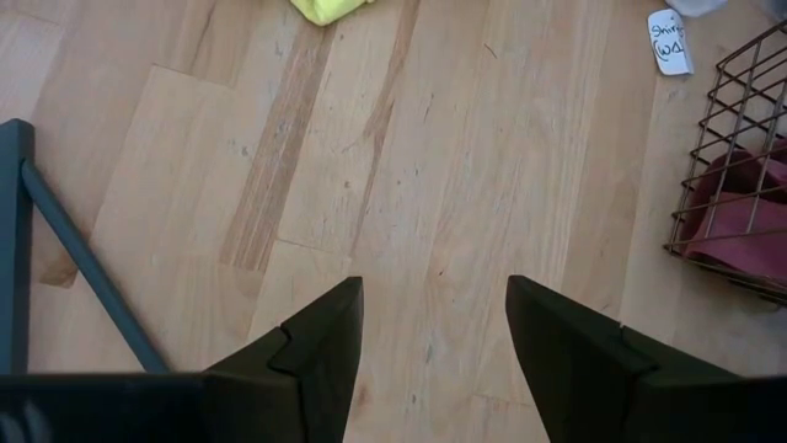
<question>Move the end effector until it points at the white tag at 665,23 — how far in each direction, sideways and vertical? In cm, please.</question>
<answer>19.7 cm right, 9.2 cm up.</answer>
<question>what sideways move puts the gripper in line with the maroon cloth at 753,254? In cm, please.</question>
<answer>21.0 cm right.</answer>
<question>Determine the axial distance between the fingertips and the maroon cloth at 753,254. In cm, please.</question>
<answer>Roughly 12.4 cm.</answer>
<question>Ignoring left-right and up-down, how far ahead of the fingers along the gripper's pointing direction is the white tag at 665,23? In cm, please.</question>
<answer>Roughly 24.0 cm.</answer>
